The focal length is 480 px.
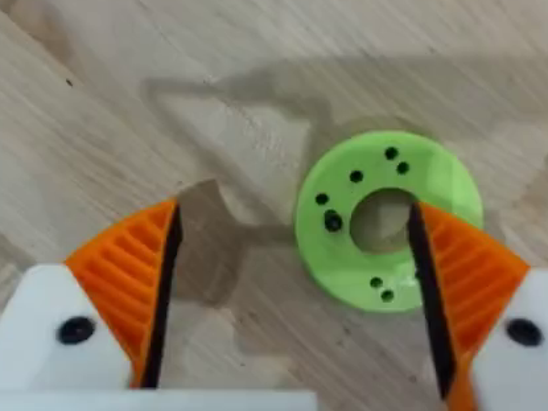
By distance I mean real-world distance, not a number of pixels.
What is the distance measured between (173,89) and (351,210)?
10.7 cm

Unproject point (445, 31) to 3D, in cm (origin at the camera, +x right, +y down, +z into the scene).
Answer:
(8.4, -8.5, 23.3)

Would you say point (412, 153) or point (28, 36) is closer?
point (412, 153)

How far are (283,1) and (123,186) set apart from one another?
12.2 cm

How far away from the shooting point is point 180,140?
9.71 inches

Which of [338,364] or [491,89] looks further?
[338,364]

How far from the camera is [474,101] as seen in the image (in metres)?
0.237

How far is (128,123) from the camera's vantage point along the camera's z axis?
0.247m

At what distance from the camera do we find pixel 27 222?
0.257 m

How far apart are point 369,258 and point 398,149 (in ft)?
0.175

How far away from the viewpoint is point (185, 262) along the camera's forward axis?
0.838ft

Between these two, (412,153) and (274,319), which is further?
(274,319)

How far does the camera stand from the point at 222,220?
0.824 feet

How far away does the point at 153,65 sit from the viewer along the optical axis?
0.242 metres

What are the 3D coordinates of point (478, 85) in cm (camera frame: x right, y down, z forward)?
(10.1, -6.0, 23.6)

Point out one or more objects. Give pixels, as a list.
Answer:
- lime-green ring (388, 221)

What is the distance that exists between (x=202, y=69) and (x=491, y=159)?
15.2 cm

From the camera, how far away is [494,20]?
231 millimetres
